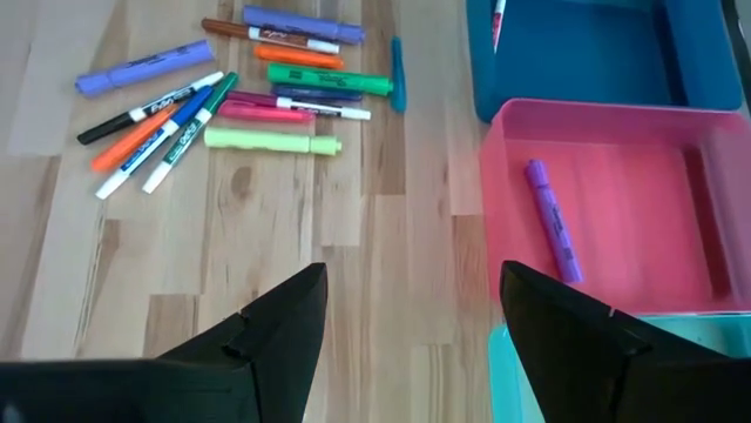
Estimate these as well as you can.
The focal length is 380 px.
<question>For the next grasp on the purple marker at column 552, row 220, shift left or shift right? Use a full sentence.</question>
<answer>The purple marker at column 552, row 220 lies to the gripper's right.</answer>
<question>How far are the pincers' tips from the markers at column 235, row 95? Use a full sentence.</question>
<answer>Distance from the claw tips to the markers at column 235, row 95 is estimated at 31.7cm.</answer>
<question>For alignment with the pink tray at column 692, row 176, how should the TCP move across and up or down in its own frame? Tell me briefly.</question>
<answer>Go 32.5cm to the right and 5.3cm down.</answer>
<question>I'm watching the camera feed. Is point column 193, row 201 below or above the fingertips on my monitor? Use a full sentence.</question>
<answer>Point column 193, row 201 appears above the fingertips in the photo.</answer>
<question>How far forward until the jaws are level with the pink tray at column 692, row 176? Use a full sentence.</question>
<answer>In the pointing direction, the distance still to close between the jaws and the pink tray at column 692, row 176 is 30.0cm.</answer>
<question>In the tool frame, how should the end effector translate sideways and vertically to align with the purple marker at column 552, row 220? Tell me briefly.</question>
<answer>Go 15.1cm to the right and 8.1cm down.</answer>
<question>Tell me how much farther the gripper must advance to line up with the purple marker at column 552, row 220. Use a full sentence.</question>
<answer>The fingertips would draw even with the purple marker at column 552, row 220 after a forward move of 24.3cm.</answer>
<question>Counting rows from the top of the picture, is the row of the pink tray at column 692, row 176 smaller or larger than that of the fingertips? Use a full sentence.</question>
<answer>The row number is smaller for the pink tray at column 692, row 176.</answer>
